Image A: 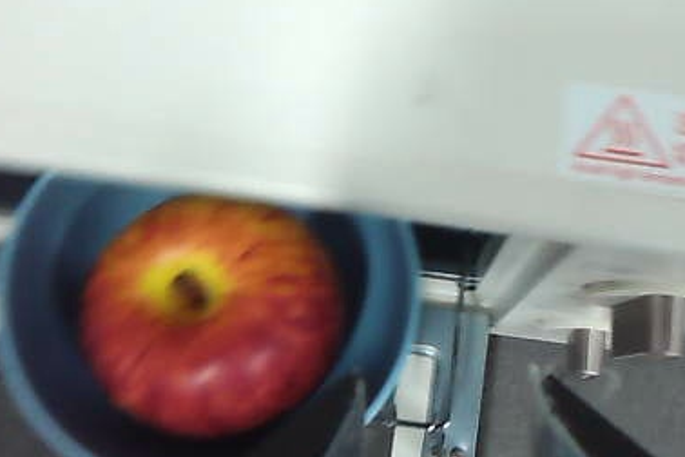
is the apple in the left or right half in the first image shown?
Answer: left
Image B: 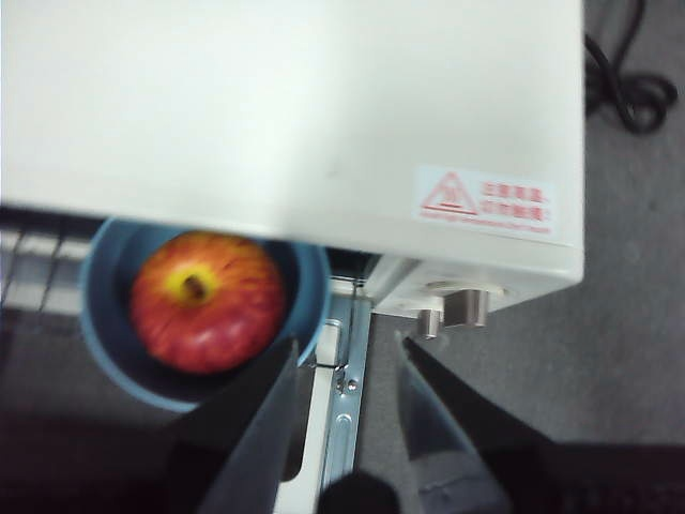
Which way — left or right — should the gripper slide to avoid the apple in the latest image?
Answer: right
